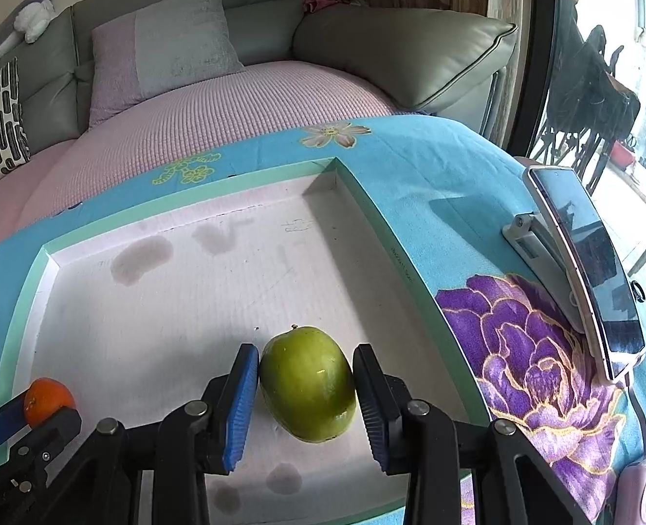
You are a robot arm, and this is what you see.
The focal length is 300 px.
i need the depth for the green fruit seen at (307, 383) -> Approx. 0.103 meters.
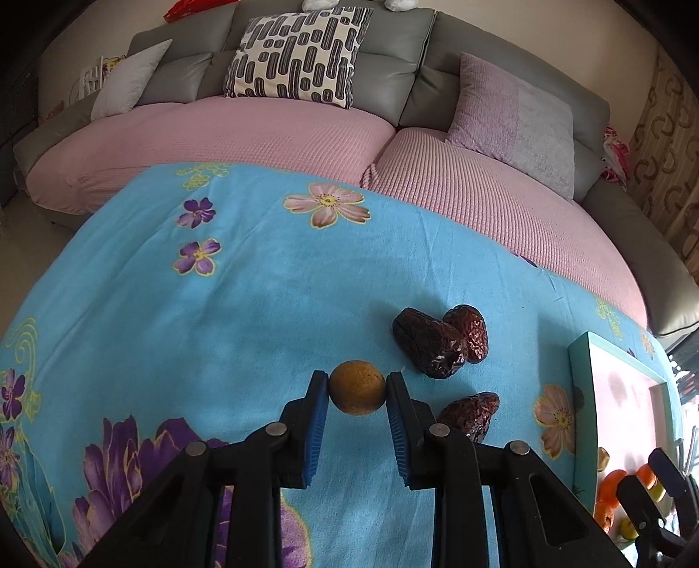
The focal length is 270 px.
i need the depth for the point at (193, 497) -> Approx. 0.044 meters.
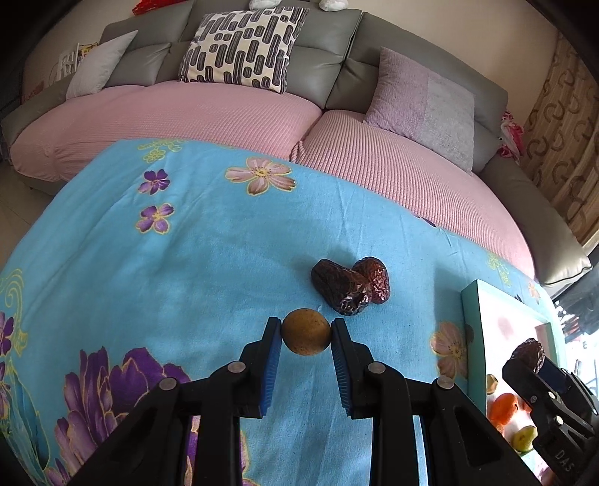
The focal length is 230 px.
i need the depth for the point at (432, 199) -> Approx. 0.380 meters.
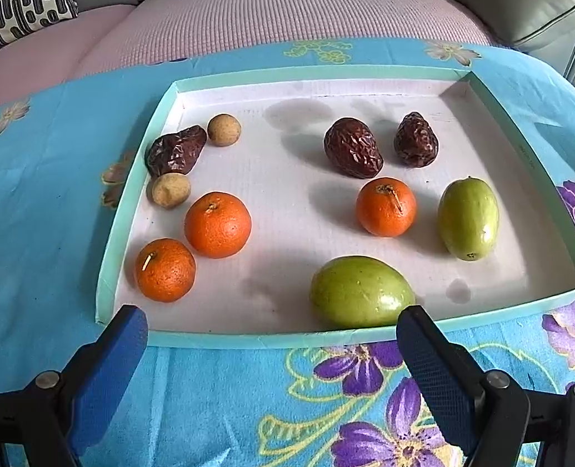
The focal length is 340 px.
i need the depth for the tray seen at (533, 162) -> Approx. 0.205 meters.
